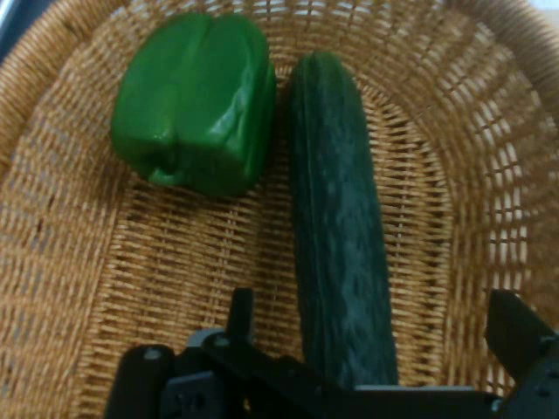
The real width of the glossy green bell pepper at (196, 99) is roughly 7.2 cm.
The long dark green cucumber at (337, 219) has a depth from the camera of 21.3 cm.
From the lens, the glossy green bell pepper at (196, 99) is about 22.6 cm away.
